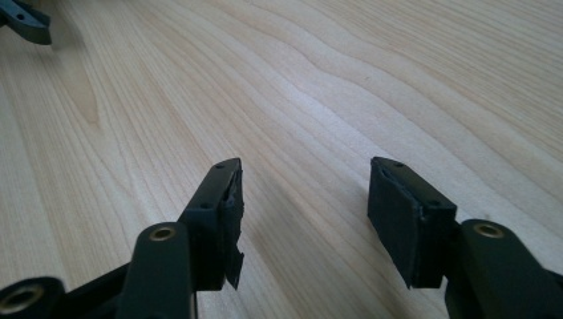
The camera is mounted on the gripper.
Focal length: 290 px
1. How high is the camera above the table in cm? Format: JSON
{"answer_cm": 11.2}
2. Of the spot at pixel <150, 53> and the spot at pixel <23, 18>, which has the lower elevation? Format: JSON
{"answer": "spot at pixel <150, 53>"}
